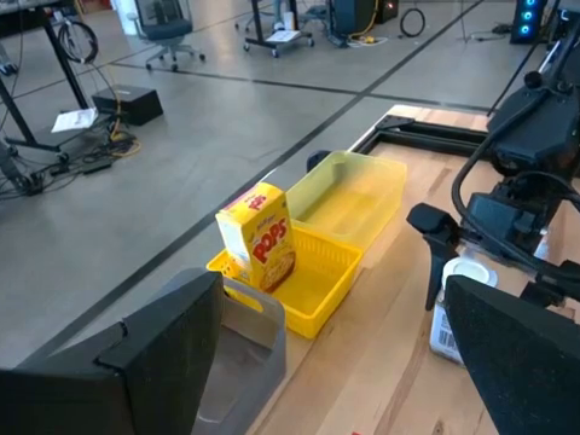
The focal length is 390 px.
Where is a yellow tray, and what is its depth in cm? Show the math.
Position in the image: (346, 197)
Opposite edges: (303, 178), (396, 210)
Size in pixels = sqrt((396 - 303)**2 + (210 - 178)**2) = 98 px
Actual size ~ 14.4 cm
Depth = focal length * actual size / size in pixels = 390 * 14.4 / 98 = 57.3 cm
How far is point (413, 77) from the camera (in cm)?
329.0
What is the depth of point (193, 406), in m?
0.086
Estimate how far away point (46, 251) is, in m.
2.031
